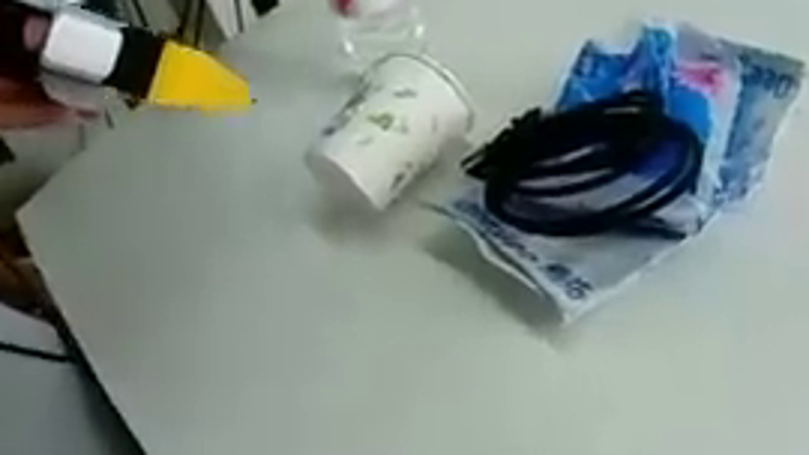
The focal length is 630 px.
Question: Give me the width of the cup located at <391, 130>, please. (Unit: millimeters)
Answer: 58 mm.

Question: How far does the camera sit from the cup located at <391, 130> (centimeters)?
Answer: 33.3 cm.

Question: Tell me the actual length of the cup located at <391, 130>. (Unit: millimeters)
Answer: 92 mm.

